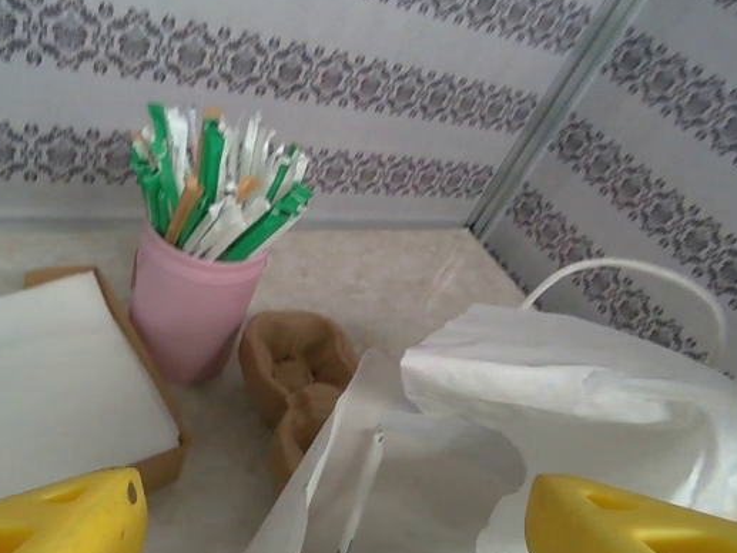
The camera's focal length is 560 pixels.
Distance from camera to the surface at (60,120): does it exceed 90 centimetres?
no
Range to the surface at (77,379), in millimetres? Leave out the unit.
420
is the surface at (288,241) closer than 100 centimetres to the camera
yes
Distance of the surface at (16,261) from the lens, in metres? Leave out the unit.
0.546
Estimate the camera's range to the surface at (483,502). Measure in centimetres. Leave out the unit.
30.2
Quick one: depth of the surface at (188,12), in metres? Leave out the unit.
0.558
